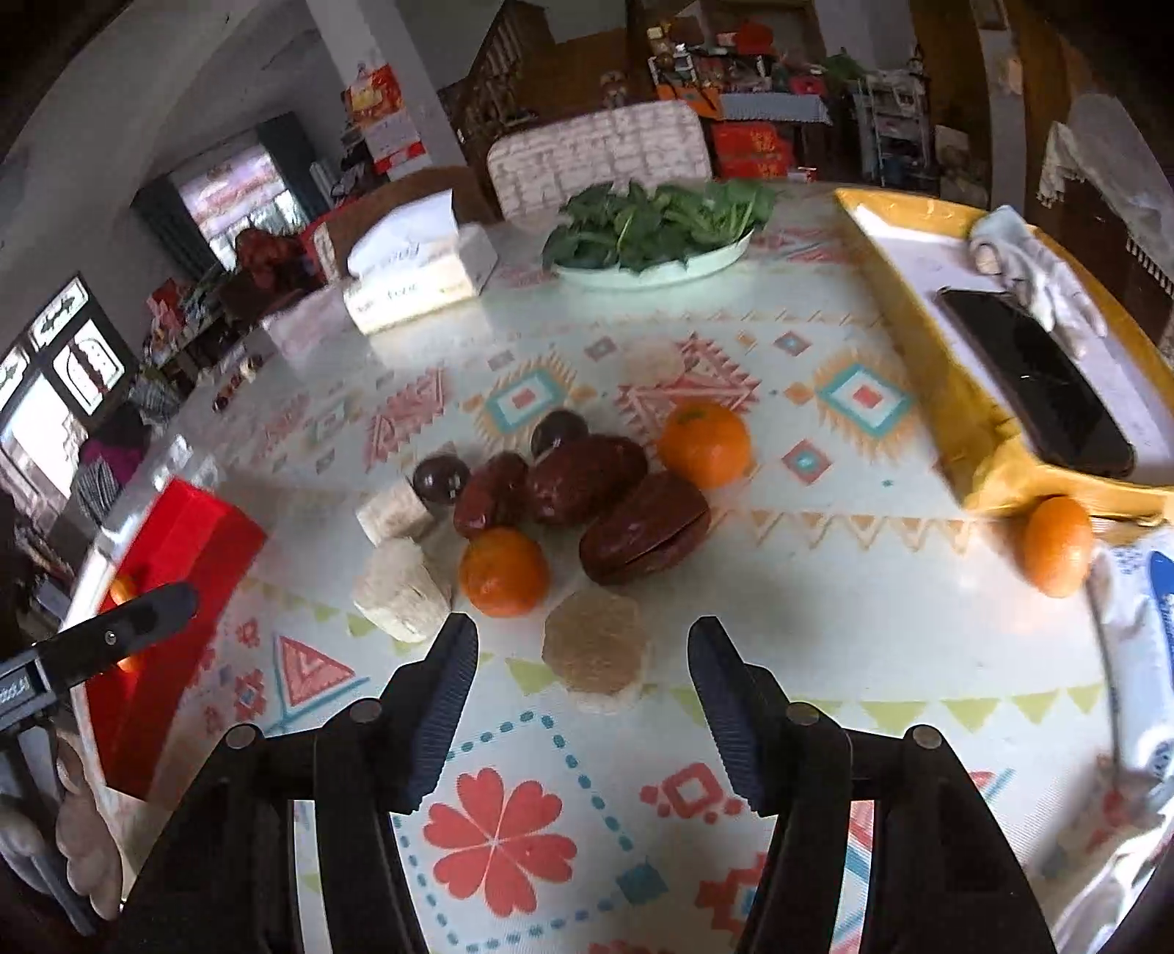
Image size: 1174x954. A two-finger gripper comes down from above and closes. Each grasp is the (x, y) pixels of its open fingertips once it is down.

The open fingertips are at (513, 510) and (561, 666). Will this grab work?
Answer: Yes

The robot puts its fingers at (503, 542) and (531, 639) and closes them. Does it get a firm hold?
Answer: Yes

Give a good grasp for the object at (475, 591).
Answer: [[492, 522], [525, 677]]

